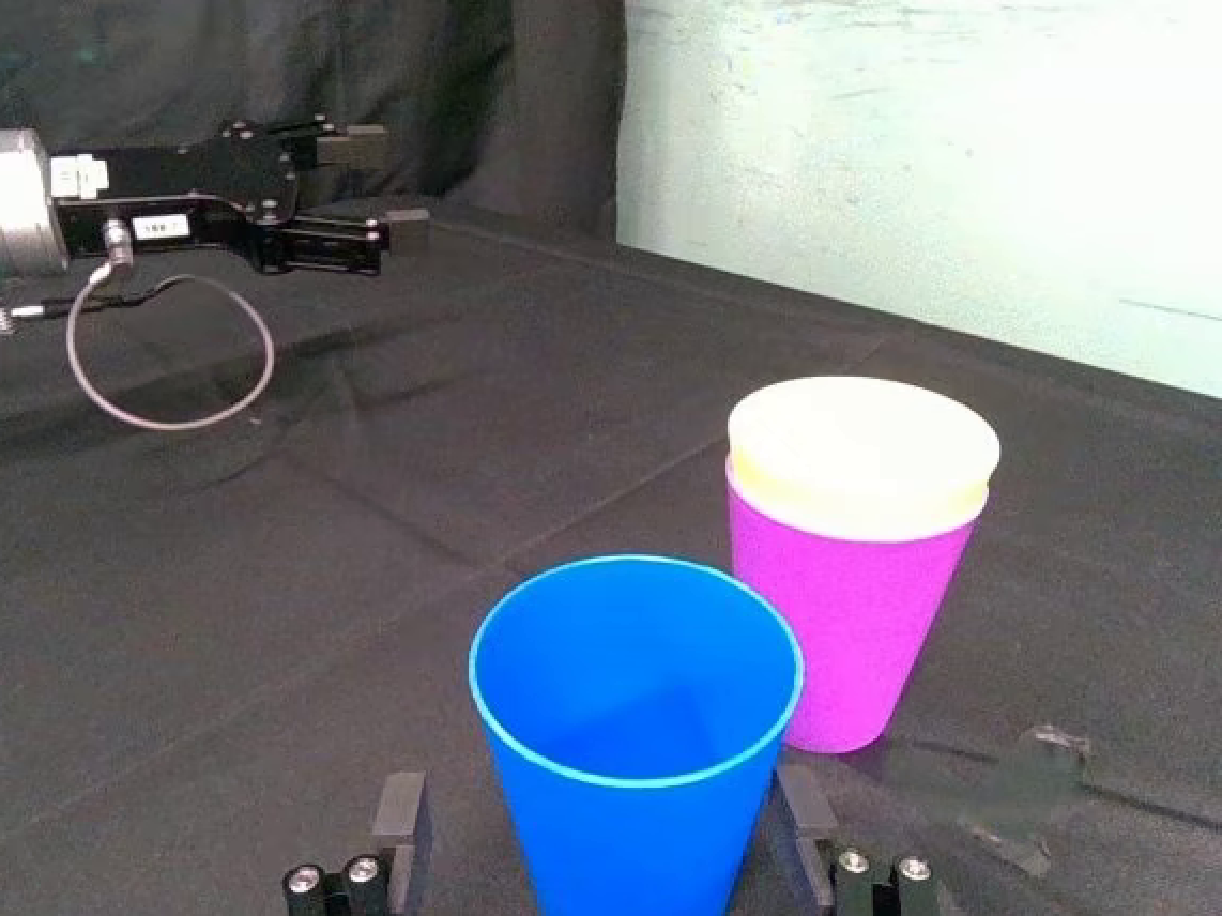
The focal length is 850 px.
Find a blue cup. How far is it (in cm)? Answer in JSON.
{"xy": [638, 679], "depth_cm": 20.3}
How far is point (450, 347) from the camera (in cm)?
51.3
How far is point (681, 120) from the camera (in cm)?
91.9
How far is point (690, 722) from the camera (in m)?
0.203
